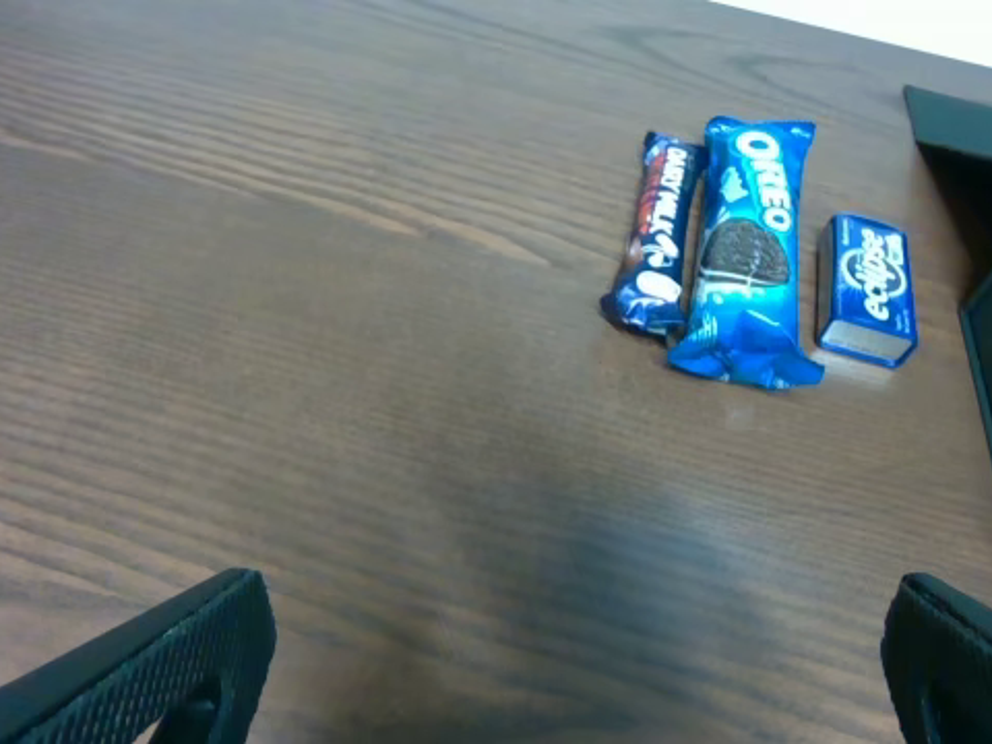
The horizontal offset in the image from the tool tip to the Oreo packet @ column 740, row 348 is seven centimetres to the right.
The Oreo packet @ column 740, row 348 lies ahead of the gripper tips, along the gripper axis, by seventeen centimetres.
